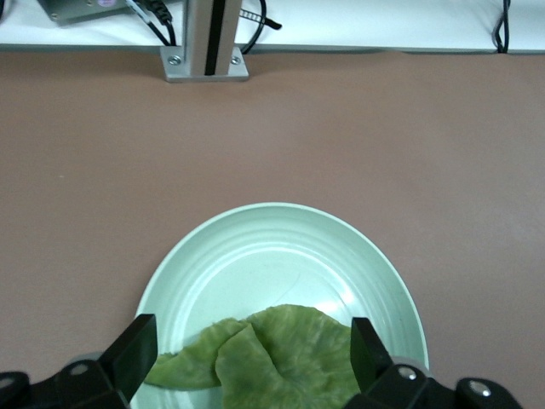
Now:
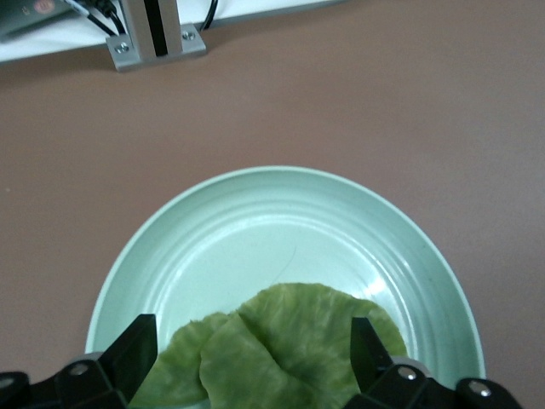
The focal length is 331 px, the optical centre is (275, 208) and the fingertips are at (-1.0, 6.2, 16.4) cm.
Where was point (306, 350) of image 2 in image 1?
[297, 360]
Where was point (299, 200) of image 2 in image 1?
[308, 235]
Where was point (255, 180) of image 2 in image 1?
[275, 212]
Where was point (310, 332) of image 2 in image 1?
[302, 346]
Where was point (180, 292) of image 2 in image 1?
[205, 298]
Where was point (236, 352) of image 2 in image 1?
[246, 355]
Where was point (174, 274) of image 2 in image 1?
[201, 282]
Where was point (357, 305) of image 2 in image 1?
[341, 330]
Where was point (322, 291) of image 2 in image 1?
[315, 314]
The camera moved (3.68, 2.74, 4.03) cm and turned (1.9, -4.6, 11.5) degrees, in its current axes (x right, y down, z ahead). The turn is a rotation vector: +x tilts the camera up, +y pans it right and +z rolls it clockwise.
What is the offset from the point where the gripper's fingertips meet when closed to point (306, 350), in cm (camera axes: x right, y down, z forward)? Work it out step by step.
Match in image 1: (297, 360)
Lens distortion: small
With the camera's turn undone = (297, 360) rotated by (-1.9, 4.6, -11.5) degrees = (356, 365)
Shift in x = 356 - 306 = 50 px
Pixels from centre = 356 - 275 = 81 px
Depth = (focal length × move right - pixels from centre × move ahead) / shift = (331 × 3.68 - 81 × 4.03) / 50 = (1218.08 - 326.43) / 50 = 891.65 / 50 = 17.8 cm
Right of the camera = (x - centre x) × depth / focal length = (306 - 275) × 17.8 / 331 = 1.7 cm
Down from the camera = (y - centre y) × depth / focal length = (350 - 208) × 17.8 / 331 = 7.6 cm
Offset = (right, down, depth) - fingertips = (1.7, 7.6, 17.8) - (-1.0, 6.2, 16.4) = (2.7, 1.4, 1.4) cm
If I closed now, would that point be between the fingertips? maybe
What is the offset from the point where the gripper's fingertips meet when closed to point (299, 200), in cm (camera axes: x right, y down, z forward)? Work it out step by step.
Match in image 1: (308, 235)
Lens distortion: small
With the camera's turn undone = (308, 235) rotated by (-1.9, 4.6, -11.5) degrees = (341, 236)
Shift in x = 341 - 299 = 42 px
Pixels from centre = 341 - 275 = 66 px
Depth = (focal length × move right - pixels from centre × move ahead) / shift = (331 × 3.68 - 66 × 4.03) / 42 = (1218.08 - 265.98) / 42 = 952.1 / 42 = 22.7 cm
Right of the camera = (x - centre x) × depth / focal length = (299 - 275) × 22.7 / 331 = 1.6 cm
Down from the camera = (y - centre y) × depth / focal length = (200 - 208) × 22.7 / 331 = -0.5 cm
Offset = (right, down, depth) - fingertips = (1.6, -0.5, 22.7) - (-1.0, 6.2, 16.4) = (2.6, -6.7, 6.3) cm
If I closed now, would that point be between the fingertips? no
